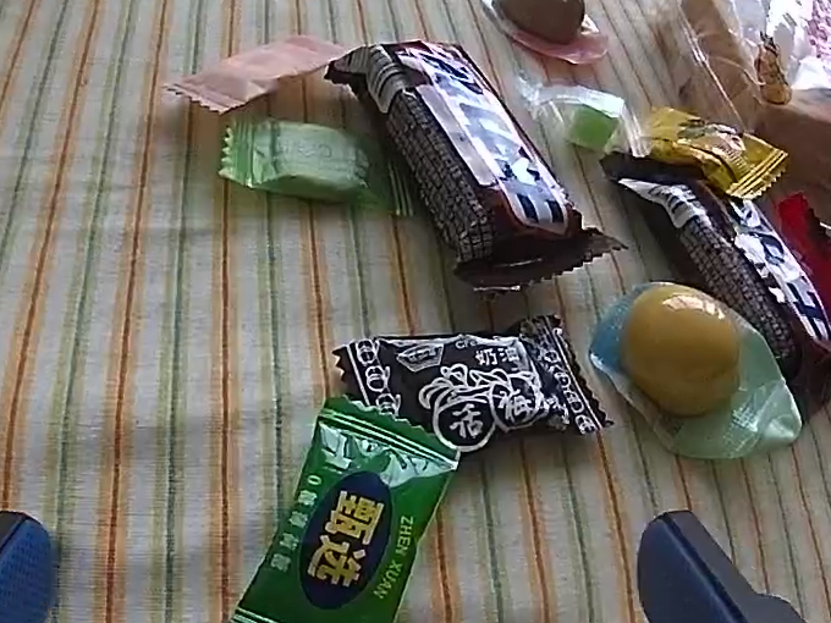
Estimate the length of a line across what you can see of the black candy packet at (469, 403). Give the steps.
Actual size ≈ 2.3 cm
Edge pixels: (461, 333), (476, 452)
Size in the image = √((476 − 461)² + (452 − 333)²) = 120 px
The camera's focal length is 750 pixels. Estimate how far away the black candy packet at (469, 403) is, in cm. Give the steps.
Depth = focal length × actual size ÷ size in the image = 750 × 2.3 ÷ 120 = 14.4 cm
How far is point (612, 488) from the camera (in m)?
0.140
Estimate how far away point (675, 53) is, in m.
0.226
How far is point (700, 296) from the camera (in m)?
0.148
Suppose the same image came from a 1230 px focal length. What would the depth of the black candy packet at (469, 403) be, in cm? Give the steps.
Depth = focal length × actual size ÷ size in the image = 1230 × 2.3 ÷ 120 = 23.6 cm
